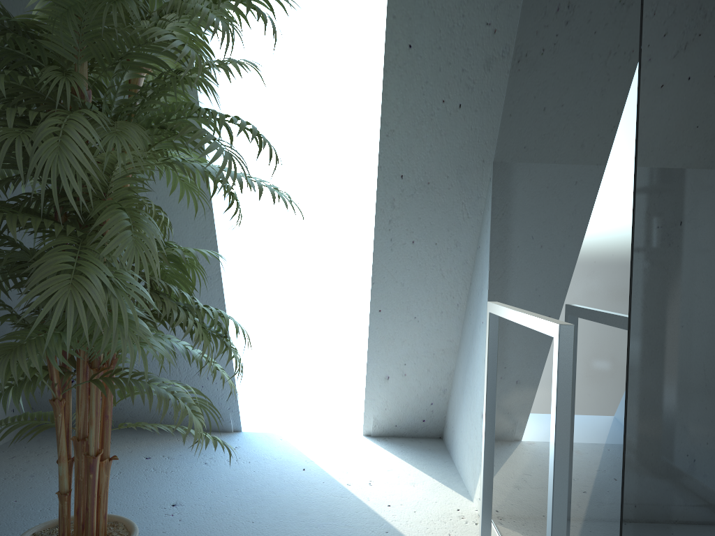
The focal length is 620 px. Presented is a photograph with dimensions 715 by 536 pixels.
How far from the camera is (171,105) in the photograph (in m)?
1.45

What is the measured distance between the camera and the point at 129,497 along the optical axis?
2.45 metres

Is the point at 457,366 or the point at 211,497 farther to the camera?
the point at 457,366

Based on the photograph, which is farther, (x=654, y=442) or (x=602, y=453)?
(x=654, y=442)

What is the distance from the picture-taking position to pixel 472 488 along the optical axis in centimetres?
255

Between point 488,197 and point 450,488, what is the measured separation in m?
1.25

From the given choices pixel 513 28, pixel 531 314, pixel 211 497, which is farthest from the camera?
pixel 211 497

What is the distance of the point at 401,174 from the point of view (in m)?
2.42

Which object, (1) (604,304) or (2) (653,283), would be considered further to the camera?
(2) (653,283)

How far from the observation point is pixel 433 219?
2.54 metres

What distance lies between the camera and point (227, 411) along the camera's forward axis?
330 cm

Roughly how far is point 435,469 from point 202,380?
1.24m

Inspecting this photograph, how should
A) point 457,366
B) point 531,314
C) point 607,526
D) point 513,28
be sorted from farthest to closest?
point 457,366 > point 513,28 > point 531,314 > point 607,526

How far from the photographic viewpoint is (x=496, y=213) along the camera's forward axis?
228 cm

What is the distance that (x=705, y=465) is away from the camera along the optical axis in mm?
2401

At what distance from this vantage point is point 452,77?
218 centimetres

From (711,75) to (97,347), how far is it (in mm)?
2154

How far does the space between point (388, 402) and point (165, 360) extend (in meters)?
1.16

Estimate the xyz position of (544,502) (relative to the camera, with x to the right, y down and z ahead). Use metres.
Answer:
(0.49, 0.61, 1.62)

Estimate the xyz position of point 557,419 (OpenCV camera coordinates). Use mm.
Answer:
(378, 287, 1170)

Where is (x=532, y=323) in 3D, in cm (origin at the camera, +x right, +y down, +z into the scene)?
(38, 12, 134)

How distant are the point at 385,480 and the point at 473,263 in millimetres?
1030

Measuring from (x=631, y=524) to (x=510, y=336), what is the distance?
101 cm
